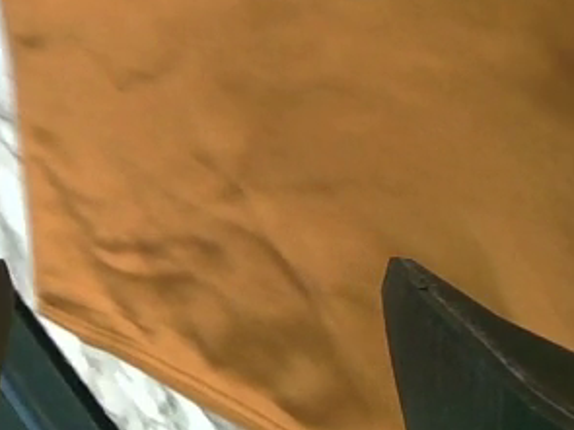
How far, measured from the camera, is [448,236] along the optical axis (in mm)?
213

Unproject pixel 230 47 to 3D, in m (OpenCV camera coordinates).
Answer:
(-0.018, -0.052, 0.233)

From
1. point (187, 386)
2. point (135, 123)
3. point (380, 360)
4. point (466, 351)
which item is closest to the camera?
point (466, 351)

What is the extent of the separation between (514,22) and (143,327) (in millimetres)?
205

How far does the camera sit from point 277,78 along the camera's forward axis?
228 mm

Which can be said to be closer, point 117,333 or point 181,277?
point 181,277

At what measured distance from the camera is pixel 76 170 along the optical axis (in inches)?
11.97

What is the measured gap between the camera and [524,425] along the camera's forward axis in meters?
0.084

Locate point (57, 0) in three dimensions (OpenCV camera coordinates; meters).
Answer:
(-0.084, -0.078, 0.269)

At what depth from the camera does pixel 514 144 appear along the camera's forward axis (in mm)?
191

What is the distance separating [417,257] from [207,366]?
0.118 metres

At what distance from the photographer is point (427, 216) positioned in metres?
0.215

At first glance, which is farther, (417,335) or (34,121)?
(34,121)

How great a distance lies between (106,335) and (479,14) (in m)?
0.223

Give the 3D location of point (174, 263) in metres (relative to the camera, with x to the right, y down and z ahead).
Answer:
(-0.044, 0.018, 0.292)

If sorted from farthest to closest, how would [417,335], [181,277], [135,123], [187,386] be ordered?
1. [187,386]
2. [181,277]
3. [135,123]
4. [417,335]

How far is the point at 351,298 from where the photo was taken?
245 mm

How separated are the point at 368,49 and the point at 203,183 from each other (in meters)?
0.085

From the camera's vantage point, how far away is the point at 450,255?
215mm

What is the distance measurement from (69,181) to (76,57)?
0.057 m

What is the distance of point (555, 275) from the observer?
0.197 m

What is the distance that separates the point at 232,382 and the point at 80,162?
0.346 feet

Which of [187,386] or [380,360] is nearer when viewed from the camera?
[380,360]
